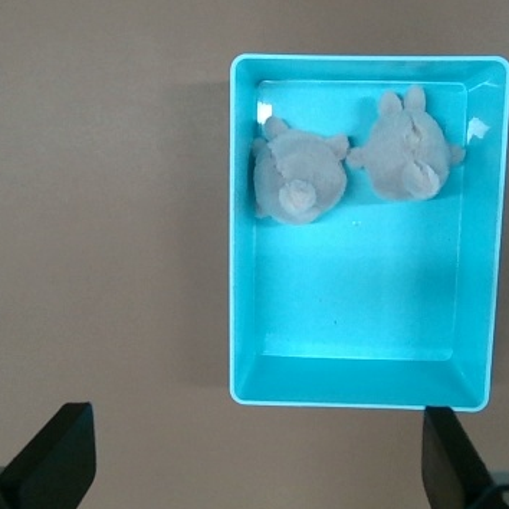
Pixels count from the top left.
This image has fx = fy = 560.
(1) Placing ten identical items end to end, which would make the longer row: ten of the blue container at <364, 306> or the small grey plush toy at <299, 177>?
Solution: the blue container
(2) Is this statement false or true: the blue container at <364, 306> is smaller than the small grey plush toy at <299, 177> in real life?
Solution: false
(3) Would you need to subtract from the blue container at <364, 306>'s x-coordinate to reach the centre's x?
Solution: yes
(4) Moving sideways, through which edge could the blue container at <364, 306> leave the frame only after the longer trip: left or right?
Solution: left
